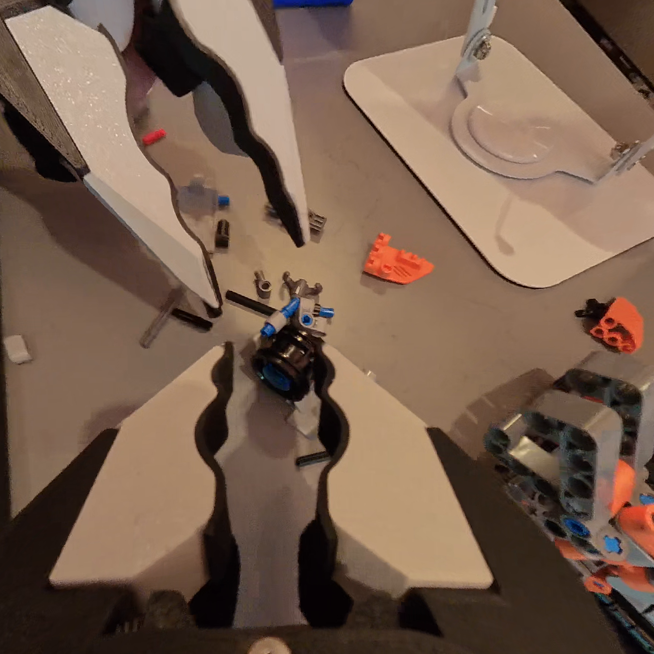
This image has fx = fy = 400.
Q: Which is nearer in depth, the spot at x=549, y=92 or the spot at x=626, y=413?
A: The spot at x=626, y=413.
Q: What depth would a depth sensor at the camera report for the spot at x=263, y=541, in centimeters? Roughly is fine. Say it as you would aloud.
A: Seventeen centimetres.
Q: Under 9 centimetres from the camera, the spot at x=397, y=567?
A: Yes.
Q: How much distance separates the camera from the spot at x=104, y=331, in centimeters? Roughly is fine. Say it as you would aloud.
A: Twenty centimetres.
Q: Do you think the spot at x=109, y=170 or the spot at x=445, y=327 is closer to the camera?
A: The spot at x=109, y=170.
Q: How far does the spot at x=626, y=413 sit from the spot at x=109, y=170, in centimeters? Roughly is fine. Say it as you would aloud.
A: Sixteen centimetres.
